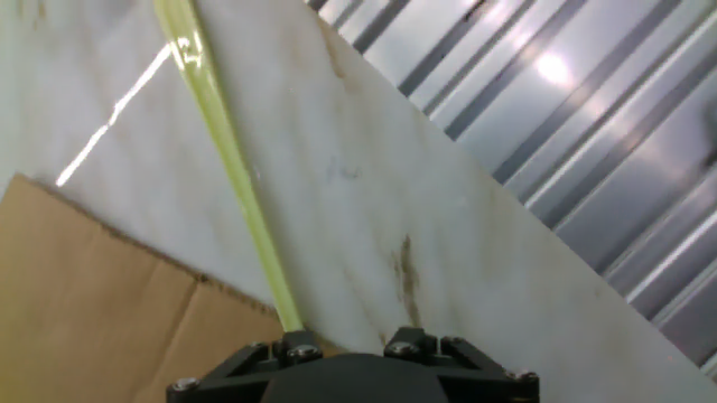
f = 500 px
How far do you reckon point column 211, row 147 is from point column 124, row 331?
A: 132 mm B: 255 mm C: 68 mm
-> A
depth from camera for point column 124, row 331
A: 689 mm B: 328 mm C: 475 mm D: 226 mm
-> B
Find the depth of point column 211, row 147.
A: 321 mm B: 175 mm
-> A
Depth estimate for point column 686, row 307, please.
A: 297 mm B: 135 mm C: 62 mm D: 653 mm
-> A
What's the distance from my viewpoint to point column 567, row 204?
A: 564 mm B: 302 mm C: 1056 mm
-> B
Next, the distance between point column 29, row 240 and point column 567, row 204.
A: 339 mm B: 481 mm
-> A
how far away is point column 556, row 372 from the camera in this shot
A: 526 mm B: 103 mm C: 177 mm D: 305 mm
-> D
